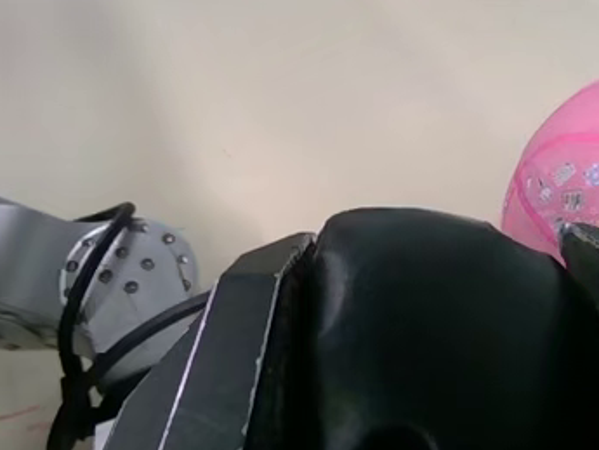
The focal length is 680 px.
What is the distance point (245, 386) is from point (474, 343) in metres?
0.026

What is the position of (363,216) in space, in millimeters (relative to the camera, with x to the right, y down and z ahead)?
(8, -1, 89)

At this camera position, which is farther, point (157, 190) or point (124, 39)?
point (124, 39)

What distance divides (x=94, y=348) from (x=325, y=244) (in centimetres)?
21.1

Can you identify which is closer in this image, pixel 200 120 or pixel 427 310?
pixel 427 310

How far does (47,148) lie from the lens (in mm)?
497

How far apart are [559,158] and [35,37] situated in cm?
48.0

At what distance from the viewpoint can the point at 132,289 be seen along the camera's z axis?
0.945ft

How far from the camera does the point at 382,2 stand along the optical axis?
66.2 centimetres

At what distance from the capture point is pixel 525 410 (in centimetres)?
7.0

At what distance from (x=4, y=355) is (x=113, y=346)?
5.56 inches

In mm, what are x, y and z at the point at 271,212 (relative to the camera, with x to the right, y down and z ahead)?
(-17, -8, 450)

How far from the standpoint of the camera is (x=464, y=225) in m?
0.089

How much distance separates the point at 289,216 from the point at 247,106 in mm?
125

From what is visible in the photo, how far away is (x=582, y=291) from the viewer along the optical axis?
0.084 metres

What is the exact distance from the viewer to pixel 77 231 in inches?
11.91

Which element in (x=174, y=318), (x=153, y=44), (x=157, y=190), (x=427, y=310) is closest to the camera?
(x=427, y=310)

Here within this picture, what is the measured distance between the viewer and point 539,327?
0.076 metres

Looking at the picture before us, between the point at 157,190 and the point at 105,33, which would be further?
the point at 105,33

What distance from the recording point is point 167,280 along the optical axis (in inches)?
11.50

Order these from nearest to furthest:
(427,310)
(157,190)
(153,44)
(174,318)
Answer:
1. (427,310)
2. (174,318)
3. (157,190)
4. (153,44)

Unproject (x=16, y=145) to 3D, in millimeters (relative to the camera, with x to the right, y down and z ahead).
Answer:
(-197, -56, 500)

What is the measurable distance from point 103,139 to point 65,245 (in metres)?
0.220
